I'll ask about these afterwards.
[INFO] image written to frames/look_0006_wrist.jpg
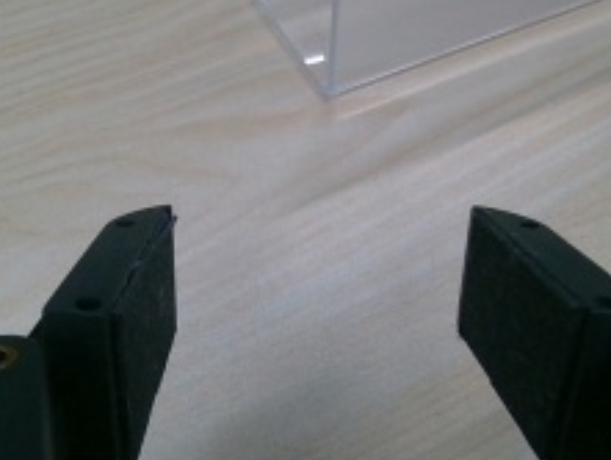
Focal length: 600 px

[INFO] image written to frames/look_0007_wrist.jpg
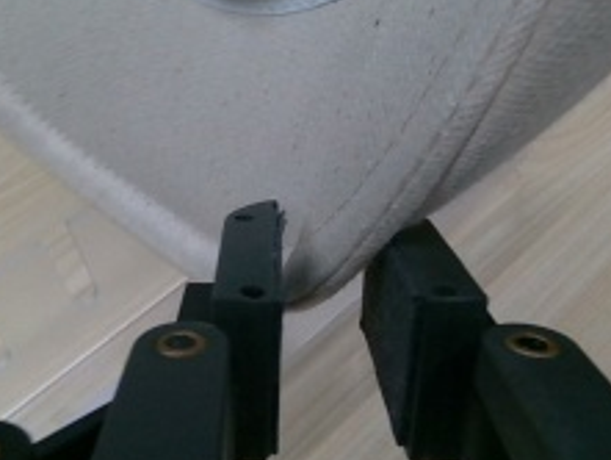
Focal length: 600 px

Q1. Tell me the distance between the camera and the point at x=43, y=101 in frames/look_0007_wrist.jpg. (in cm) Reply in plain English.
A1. It's 17.3 cm away.

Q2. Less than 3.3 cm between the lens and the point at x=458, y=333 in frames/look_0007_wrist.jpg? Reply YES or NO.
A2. NO

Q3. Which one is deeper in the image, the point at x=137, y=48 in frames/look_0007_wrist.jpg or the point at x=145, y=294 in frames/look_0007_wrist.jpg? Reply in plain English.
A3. The point at x=145, y=294 in frames/look_0007_wrist.jpg, by depth.

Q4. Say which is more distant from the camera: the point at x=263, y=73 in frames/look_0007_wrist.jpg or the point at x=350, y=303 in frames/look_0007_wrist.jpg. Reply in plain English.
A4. The point at x=350, y=303 in frames/look_0007_wrist.jpg is deeper.

